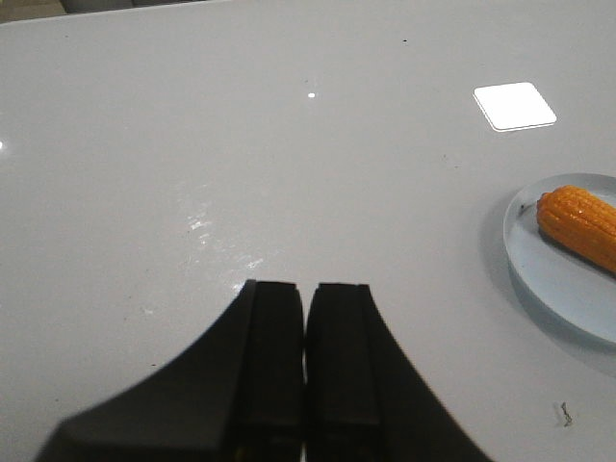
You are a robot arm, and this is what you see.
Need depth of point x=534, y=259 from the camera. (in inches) Somewhere near 16.9 inches.
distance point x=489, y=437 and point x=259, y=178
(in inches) I get 12.4 inches.
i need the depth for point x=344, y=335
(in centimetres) Close to 9.4 centimetres.
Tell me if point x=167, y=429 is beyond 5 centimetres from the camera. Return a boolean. true
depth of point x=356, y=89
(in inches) Close to 23.7 inches.
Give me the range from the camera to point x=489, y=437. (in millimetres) It's about 338 millimetres away.
